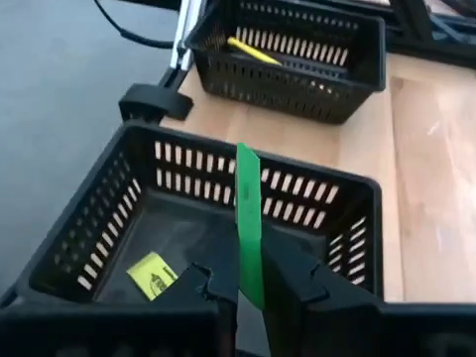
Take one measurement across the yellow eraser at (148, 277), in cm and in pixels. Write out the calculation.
Actual span ≈ 2.1 cm
Endpoints: (138, 286), (166, 263)
Span in pixels = sqrt((166 - 138)^2 + (286 - 263)^2) = 36 px
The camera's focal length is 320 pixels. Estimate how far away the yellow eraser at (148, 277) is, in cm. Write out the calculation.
Depth = focal length * actual span / span in pixels = 320 * 2.1 / 36 = 18.7 cm
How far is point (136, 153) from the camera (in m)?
0.210
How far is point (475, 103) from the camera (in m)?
0.313
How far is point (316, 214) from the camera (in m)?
0.204
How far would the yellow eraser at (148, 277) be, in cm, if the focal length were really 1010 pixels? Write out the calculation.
Depth = focal length * actual span / span in pixels = 1010 * 2.1 / 36 = 58.9 cm
